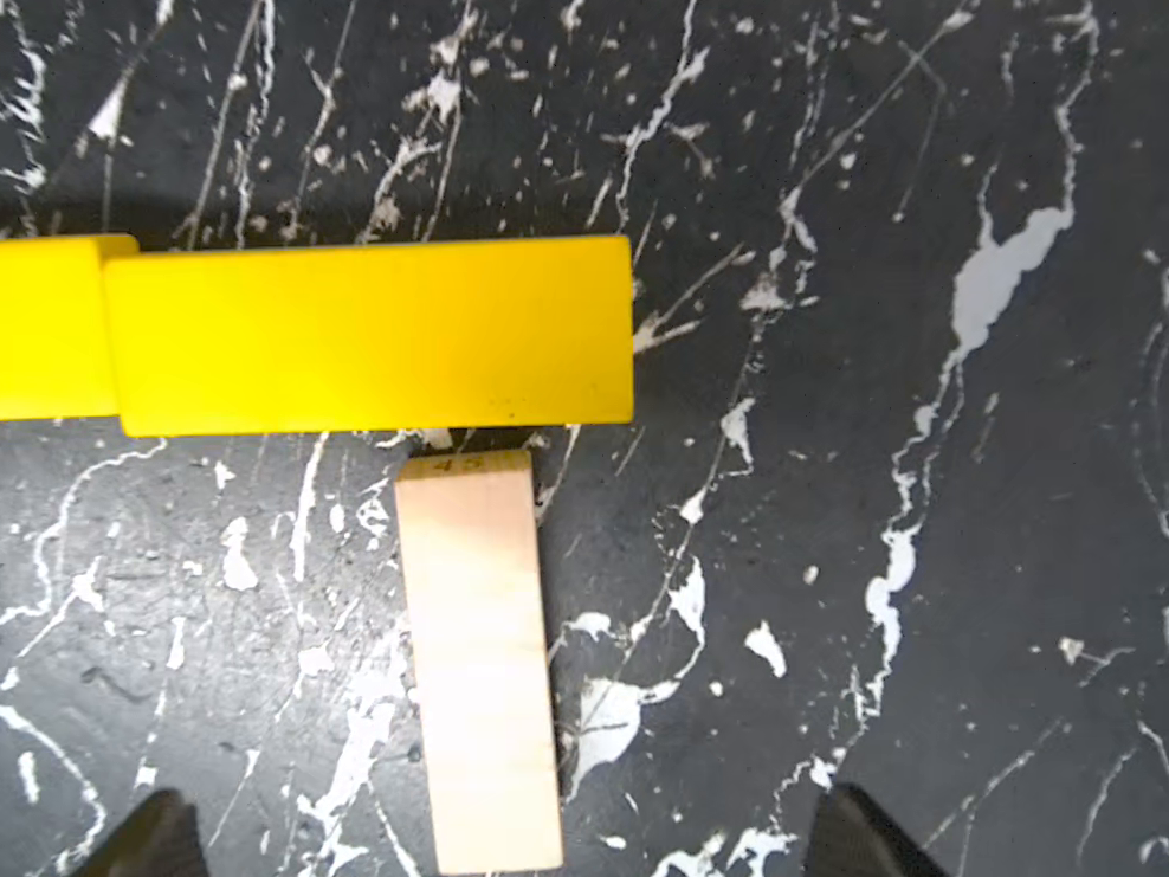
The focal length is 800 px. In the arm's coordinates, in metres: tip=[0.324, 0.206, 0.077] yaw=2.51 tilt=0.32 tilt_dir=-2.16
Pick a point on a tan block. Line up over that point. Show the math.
Tan block: pixel (460, 500)
Going straight down, the gripper lands at: (519, 624)
Error right in the image ≈ -0.011 m
Error up in the image ≈ 0.022 m
Image right, in the arm's axes = (cos(yaw), sin(yaw)) = (cos(2.51), sin(2.51)) = (-0.807, 0.590)
Image up, in the arm's axes = (-sin(yaw), cos(yaw)) = (-0.590, -0.807)
Move = error right · image right + error up · image up = -0.011 · (-0.807, 0.590) + 0.022 · (-0.590, -0.807) = (-0.004, -0.024) m
New position = tip + move = (0.324, 0.206) + (-0.004, -0.024) = (0.320, 0.182) m
Length of the move = √((-0.004)² + (-0.024)²) = 0.024 m
Lined up before the move (within 0.02 m)? 0.024 ≥ 0.02, so no
